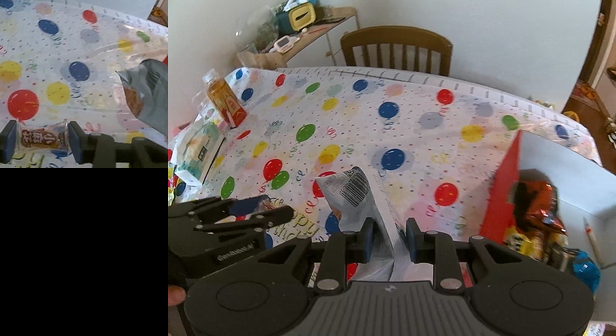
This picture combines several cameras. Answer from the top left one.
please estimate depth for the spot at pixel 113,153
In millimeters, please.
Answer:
around 85 mm
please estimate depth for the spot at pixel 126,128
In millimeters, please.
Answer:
around 301 mm
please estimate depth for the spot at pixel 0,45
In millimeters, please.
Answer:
around 324 mm
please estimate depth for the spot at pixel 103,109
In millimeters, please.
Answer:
around 311 mm
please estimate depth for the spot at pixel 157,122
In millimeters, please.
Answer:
around 187 mm
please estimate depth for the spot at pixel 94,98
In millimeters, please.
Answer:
around 319 mm
